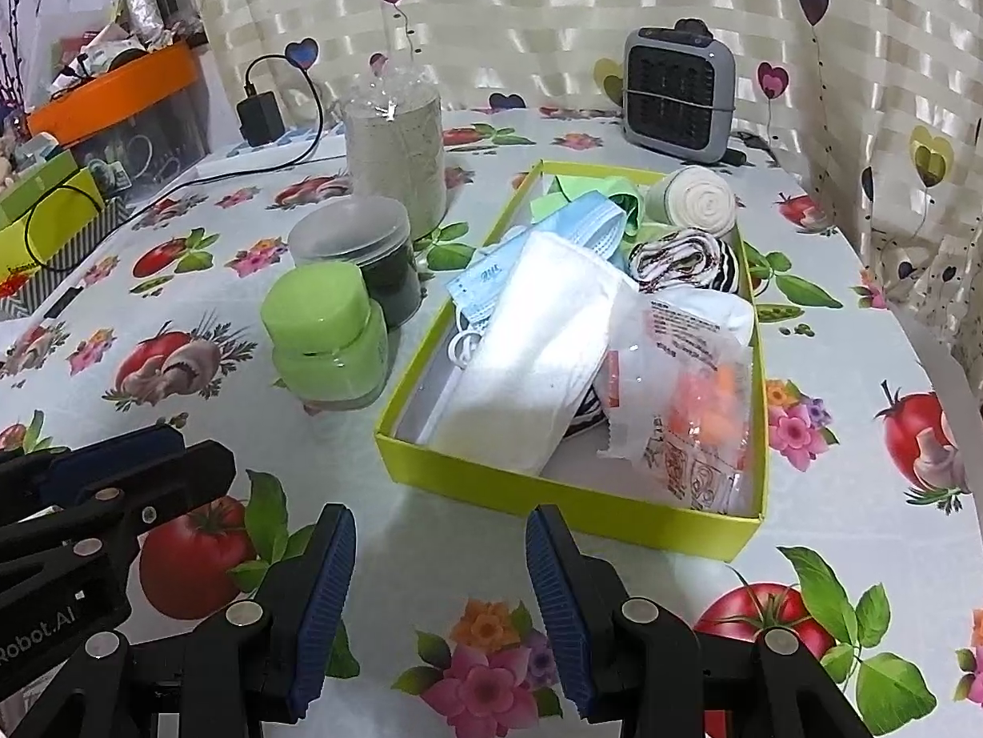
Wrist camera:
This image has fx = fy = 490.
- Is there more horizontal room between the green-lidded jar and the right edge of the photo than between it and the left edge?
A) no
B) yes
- B) yes
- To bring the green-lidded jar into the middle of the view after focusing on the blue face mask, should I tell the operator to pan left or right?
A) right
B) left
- B) left
